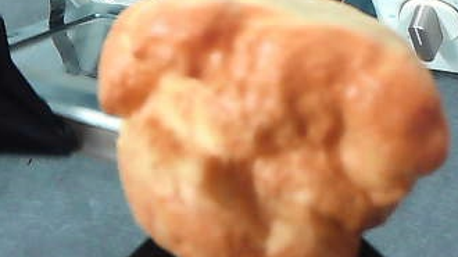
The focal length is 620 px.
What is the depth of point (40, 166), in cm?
52.4
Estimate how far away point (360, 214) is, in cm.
8.2
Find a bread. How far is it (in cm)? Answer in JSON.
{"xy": [268, 141], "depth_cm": 8.0}
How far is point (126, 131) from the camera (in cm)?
8.6
